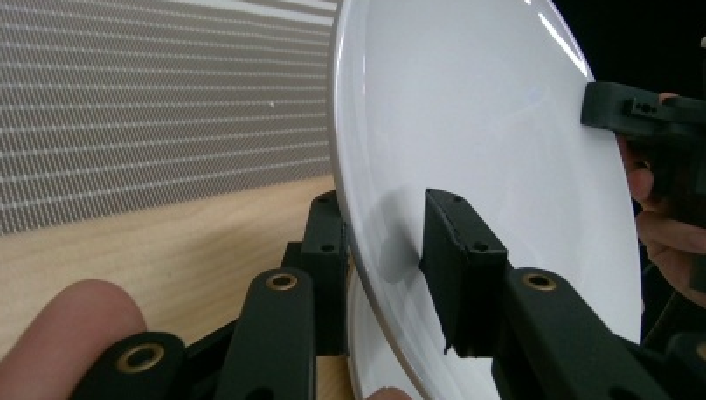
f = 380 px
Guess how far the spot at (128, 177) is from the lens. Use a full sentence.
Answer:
The spot at (128, 177) lies at roughly 19.4 cm from the camera.
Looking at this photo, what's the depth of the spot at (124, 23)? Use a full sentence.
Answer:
From the viewpoint of this photo, the spot at (124, 23) is 23.4 cm away.
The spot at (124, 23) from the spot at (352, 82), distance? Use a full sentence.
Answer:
The 3D distance between the spot at (124, 23) and the spot at (352, 82) comes to 21.1 cm.
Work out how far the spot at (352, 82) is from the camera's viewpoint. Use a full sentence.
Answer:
The estimated depth of the spot at (352, 82) from the camera is 9.9 cm.
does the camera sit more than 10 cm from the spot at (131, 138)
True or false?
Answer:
True
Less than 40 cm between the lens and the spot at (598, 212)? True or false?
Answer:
True
